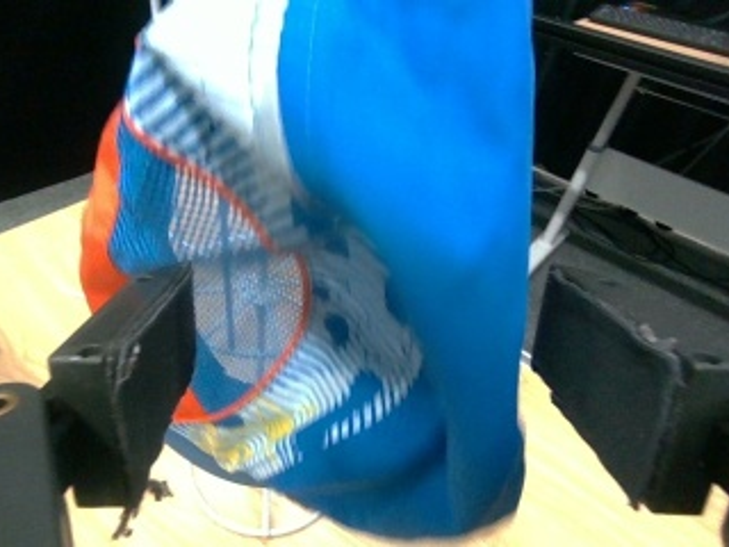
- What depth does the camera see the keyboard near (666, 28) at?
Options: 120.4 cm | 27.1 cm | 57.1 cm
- 120.4 cm
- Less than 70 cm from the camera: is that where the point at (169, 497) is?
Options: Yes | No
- Yes
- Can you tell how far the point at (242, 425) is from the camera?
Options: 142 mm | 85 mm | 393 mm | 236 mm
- 142 mm
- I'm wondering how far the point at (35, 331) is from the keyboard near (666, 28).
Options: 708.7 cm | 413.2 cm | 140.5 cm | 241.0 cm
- 140.5 cm
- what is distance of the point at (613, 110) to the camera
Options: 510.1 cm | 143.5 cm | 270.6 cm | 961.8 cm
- 143.5 cm
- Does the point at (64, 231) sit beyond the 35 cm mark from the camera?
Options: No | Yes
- Yes
